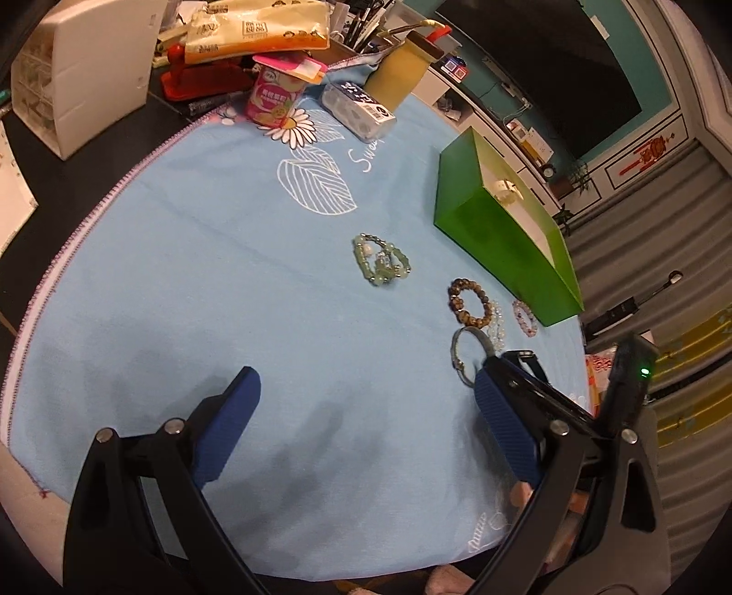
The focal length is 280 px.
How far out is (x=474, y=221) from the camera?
28.1 centimetres

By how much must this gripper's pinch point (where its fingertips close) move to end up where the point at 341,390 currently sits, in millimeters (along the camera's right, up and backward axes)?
(-15, -26, -33)

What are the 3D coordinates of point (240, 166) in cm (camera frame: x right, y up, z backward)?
(-9.6, 9.5, -18.5)

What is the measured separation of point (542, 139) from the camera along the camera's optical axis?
1.738 meters

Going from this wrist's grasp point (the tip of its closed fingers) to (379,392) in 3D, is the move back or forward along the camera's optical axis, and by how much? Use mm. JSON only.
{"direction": "forward", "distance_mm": 47}

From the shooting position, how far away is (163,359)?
11.2 centimetres

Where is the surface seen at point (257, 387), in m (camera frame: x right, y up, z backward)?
(-0.046, -0.042, -0.109)

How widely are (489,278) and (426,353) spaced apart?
16.9 cm

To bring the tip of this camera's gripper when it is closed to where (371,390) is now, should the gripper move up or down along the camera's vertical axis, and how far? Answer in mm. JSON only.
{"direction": "down", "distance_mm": 30}

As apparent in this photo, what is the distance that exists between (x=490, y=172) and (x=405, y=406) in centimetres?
40.8

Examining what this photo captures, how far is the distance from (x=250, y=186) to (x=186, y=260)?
76mm

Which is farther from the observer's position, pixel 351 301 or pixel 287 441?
pixel 351 301

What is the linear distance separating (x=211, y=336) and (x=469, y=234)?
0.272 m

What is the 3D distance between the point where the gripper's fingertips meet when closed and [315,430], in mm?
54

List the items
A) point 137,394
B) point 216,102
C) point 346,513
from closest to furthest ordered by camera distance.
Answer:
point 137,394
point 346,513
point 216,102

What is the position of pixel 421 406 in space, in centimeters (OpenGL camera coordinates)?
(4.1, -8.6, -19.2)

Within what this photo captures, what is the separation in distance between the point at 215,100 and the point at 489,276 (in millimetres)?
365

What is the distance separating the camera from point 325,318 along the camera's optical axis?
0.584 ft

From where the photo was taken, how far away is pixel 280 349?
15.2cm

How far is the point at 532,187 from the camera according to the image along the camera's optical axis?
186.8 centimetres

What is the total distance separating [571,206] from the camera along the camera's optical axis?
214.2 centimetres

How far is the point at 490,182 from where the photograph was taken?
16.90 inches

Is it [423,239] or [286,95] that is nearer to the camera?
[286,95]

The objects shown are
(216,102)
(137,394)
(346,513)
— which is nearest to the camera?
(137,394)

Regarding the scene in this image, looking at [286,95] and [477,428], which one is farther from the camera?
[477,428]

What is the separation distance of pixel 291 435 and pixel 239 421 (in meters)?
0.055

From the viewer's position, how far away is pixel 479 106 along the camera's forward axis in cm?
146.9
